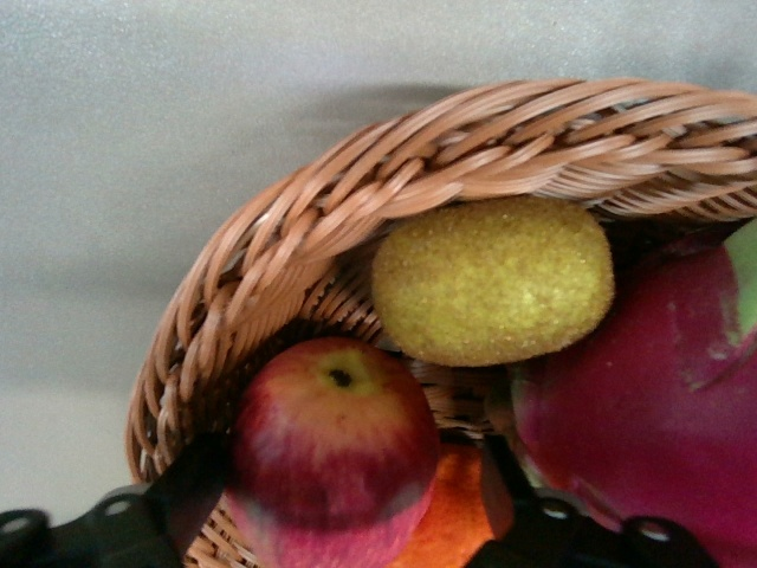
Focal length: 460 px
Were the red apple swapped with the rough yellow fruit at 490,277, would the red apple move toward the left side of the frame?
No
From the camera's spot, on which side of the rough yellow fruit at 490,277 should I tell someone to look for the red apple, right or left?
Left
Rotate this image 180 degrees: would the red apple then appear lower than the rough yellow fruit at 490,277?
No
